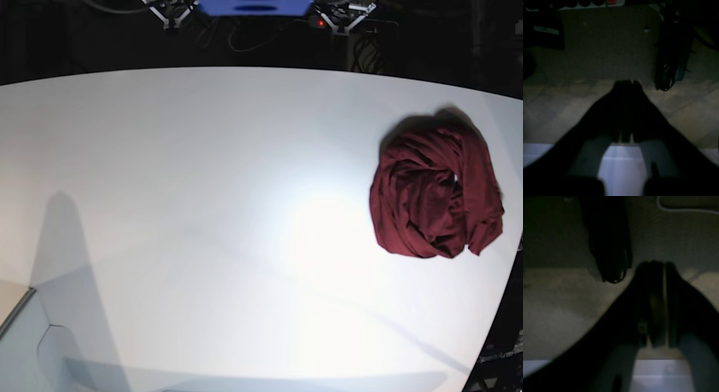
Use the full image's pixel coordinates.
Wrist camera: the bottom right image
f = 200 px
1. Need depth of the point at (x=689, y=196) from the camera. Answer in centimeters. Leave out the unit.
45.1
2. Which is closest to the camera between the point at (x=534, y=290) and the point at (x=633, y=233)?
point at (x=633, y=233)
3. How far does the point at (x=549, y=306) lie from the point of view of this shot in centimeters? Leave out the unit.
74.8
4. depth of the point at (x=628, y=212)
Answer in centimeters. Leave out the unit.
49.6
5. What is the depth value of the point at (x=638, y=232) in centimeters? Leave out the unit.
52.9
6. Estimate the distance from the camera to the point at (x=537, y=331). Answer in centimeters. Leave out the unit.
84.2
